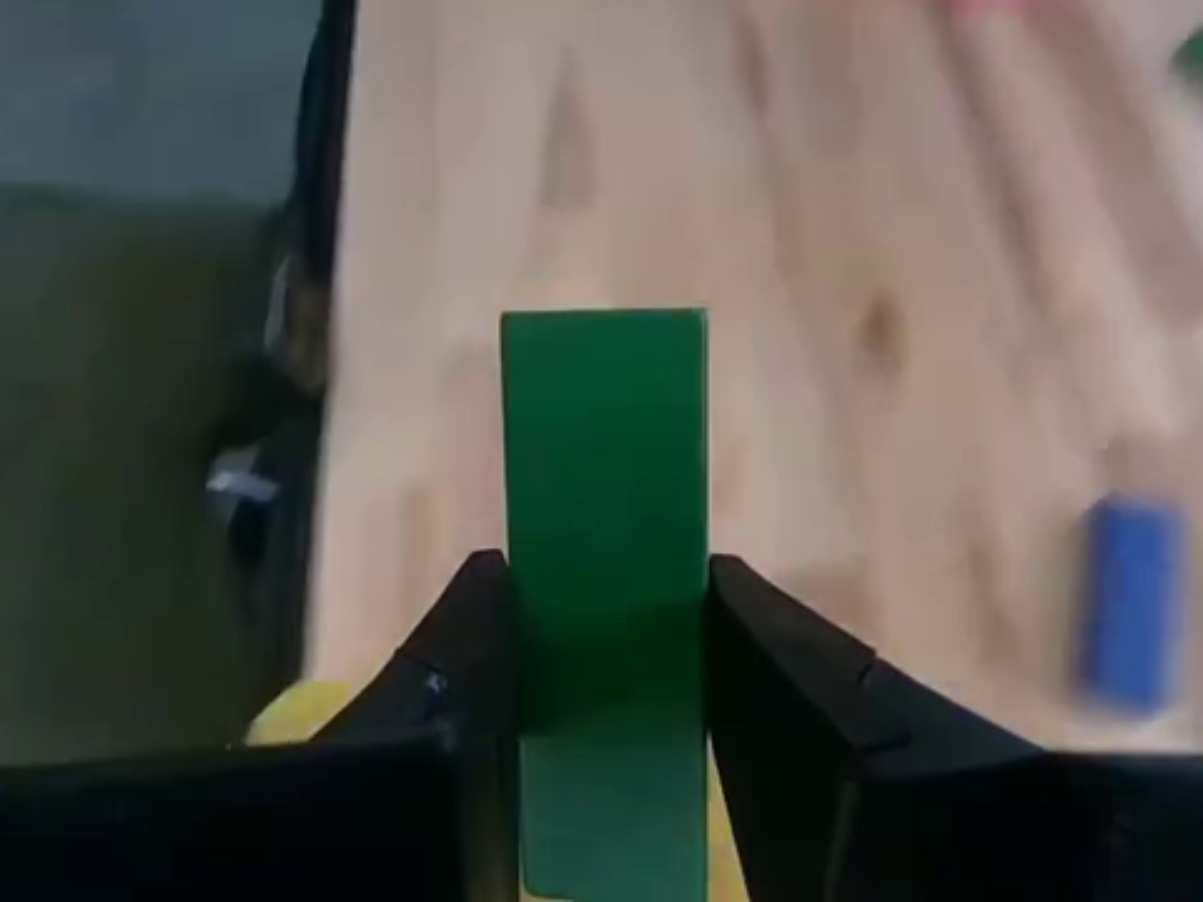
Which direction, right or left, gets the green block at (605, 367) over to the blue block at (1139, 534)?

right

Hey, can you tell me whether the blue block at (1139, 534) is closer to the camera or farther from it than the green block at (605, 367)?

farther

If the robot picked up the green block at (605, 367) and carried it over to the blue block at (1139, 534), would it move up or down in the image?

down

